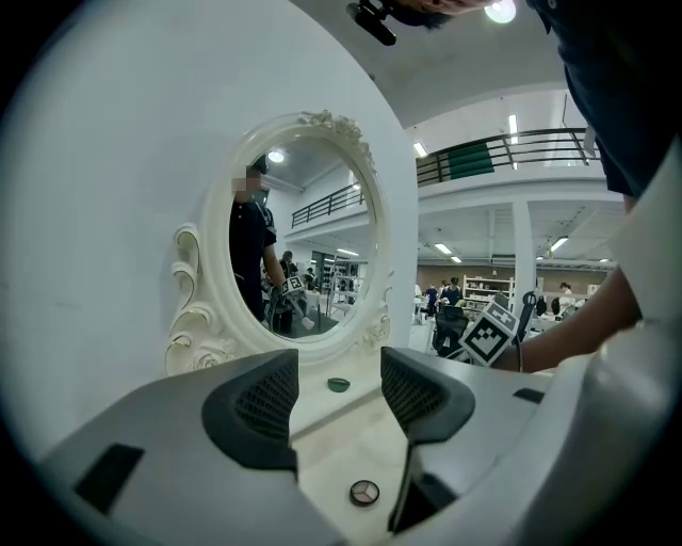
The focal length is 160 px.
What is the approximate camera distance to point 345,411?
1.188 feet

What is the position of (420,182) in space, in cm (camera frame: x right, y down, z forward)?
(165.1, -176.2, 280.2)

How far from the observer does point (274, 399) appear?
0.064 meters

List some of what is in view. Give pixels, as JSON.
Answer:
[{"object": "round compact", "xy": [363, 492]}]

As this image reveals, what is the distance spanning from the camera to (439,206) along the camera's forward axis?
7.908 feet

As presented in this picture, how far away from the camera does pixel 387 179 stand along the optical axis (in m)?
0.607

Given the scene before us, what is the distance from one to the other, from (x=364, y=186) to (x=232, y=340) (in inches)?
22.86

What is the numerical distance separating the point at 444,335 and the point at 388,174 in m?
2.763

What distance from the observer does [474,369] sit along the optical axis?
51 mm

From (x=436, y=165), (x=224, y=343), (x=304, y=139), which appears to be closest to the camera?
(x=224, y=343)

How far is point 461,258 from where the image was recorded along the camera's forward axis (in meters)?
4.590

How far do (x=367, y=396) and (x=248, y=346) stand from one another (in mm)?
398

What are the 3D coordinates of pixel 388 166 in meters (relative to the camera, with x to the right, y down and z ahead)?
(0.221, -0.455, 0.619)

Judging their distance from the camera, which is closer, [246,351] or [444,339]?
[246,351]

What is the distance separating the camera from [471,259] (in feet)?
14.784

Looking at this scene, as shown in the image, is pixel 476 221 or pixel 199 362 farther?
pixel 476 221

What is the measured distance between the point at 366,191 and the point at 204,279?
532 millimetres

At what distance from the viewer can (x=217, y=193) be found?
224 millimetres
